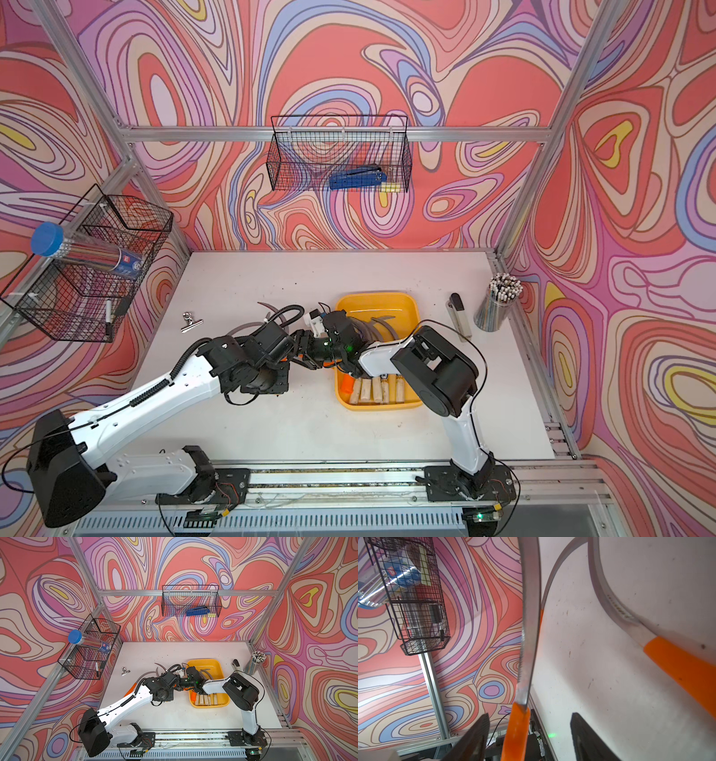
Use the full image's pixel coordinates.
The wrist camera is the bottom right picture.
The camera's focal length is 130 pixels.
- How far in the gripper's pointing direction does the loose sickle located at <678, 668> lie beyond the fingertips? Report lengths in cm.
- 0.7 cm
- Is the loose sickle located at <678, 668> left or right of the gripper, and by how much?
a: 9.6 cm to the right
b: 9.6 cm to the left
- a: 9.6 cm to the right
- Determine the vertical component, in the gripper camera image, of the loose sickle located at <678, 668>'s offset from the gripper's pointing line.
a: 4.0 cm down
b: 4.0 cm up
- b: 4.0 cm up
